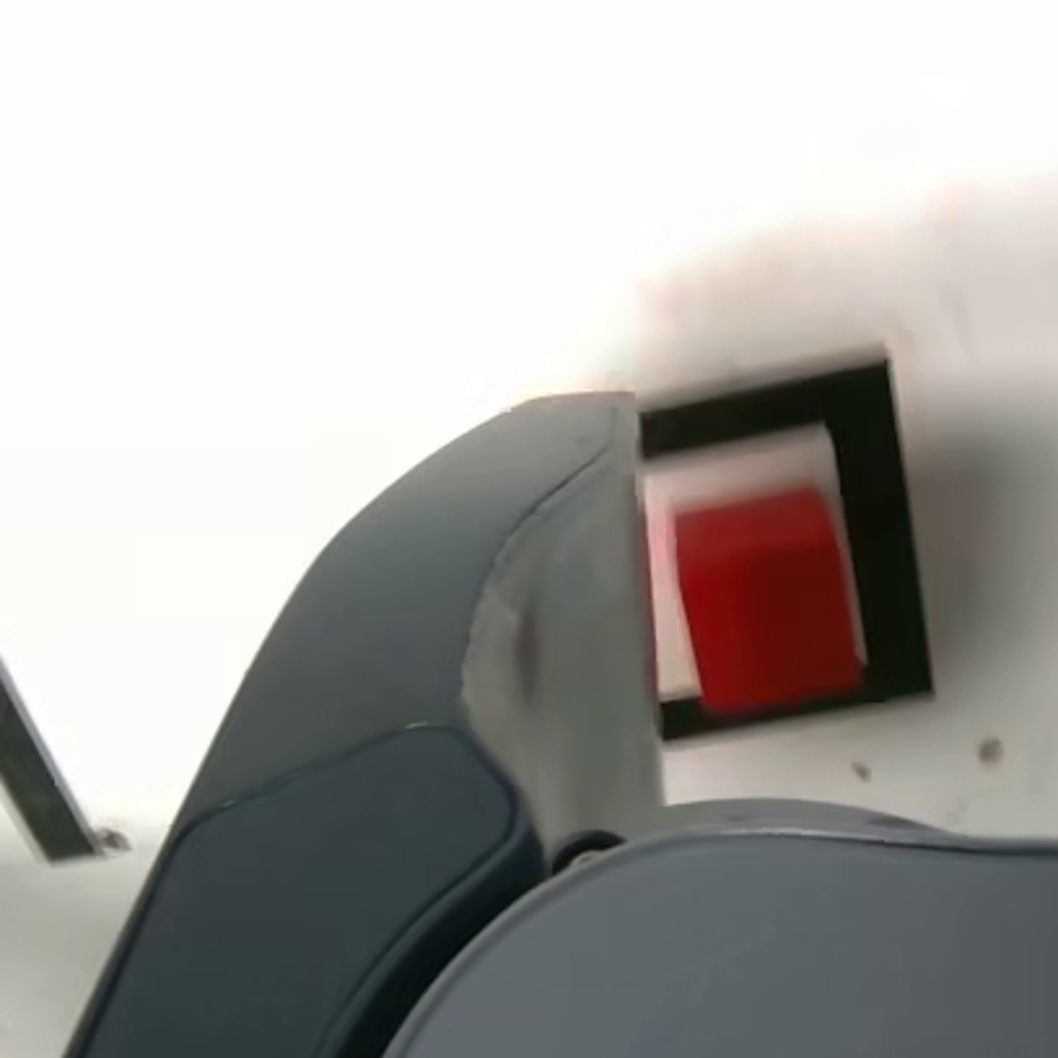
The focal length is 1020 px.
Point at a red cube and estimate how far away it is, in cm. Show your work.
Location: (763, 600)
Endpoints: (746, 497), (787, 702)
Span in pixels = √((787 - 746)² + (702 - 497)²) = 209 px
Physical span ≈ 5.4 cm
Distance = focal length · physical span / span in pixels = 1020 · 5.4 / 209 = 26.4 cm
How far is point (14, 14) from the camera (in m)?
0.232
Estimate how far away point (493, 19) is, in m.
0.231
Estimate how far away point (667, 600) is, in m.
0.285
